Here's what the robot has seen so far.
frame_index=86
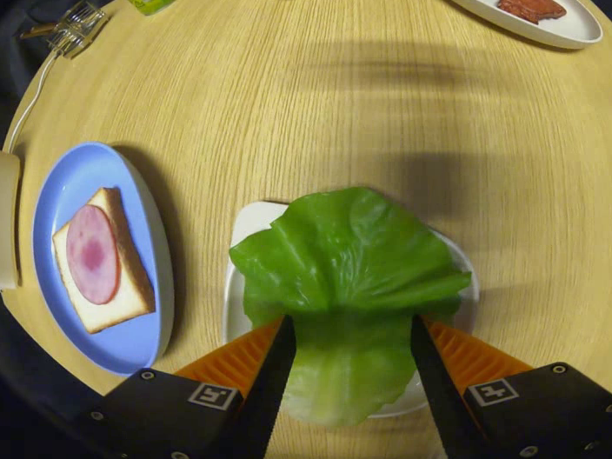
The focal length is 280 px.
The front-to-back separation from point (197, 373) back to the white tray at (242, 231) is 7.9 cm.
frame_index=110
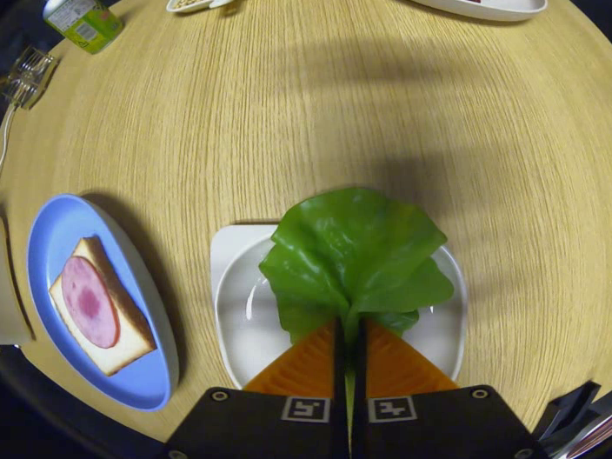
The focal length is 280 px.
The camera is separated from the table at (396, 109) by 15.5 cm.
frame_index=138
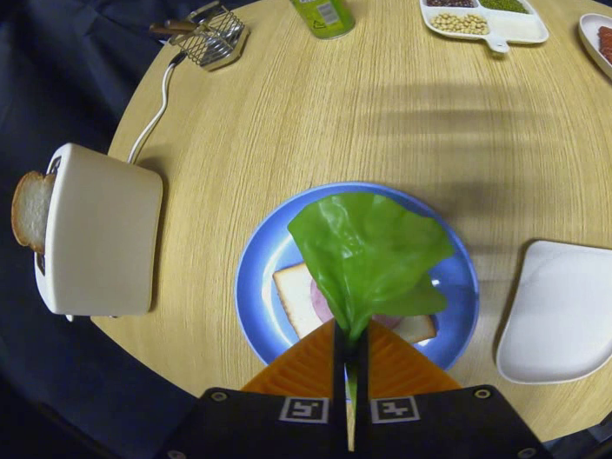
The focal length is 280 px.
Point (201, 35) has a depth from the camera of 29.4 cm.
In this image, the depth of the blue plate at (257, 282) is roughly 26.9 cm.
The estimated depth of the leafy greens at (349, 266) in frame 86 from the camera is 14.2 cm.
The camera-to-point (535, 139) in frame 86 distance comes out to 13.3 cm.
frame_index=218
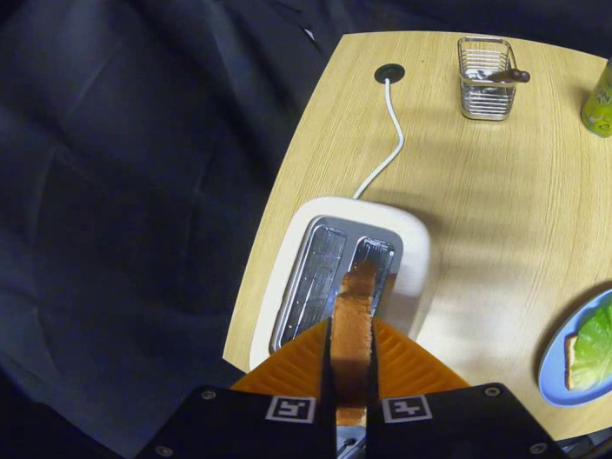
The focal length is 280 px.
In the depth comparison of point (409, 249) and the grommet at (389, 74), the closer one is point (409, 249).
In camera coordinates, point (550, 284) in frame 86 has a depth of 13.2 cm.
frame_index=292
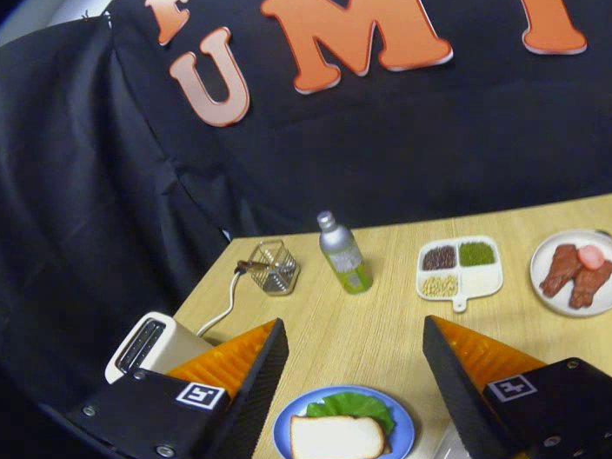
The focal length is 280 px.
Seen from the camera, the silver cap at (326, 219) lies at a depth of 46.5 cm.
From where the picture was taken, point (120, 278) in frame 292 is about 84.7 cm away.
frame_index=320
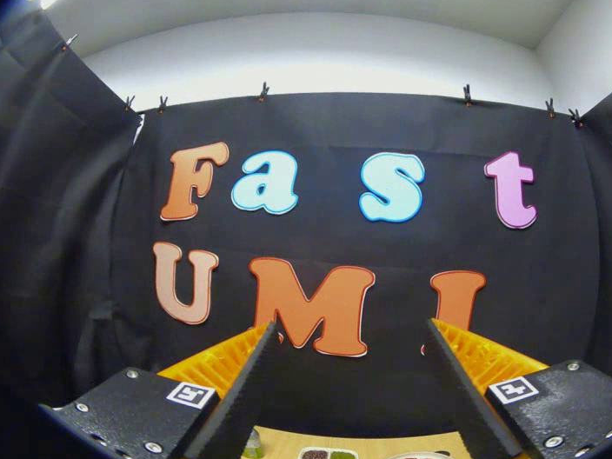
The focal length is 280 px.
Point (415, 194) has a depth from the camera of 76.0 cm.
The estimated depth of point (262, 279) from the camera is 79.1 cm.
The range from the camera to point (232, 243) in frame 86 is 17.5 cm.
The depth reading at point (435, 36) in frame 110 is 14.6 cm.
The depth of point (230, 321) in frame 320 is 80.7 cm.
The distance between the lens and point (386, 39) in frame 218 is 44.9 cm.
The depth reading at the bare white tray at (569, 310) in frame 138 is 15.6 cm.
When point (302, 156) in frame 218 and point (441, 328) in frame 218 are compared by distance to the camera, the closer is point (441, 328) in frame 218.
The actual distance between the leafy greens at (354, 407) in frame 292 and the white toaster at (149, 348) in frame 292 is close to 34.4 cm.
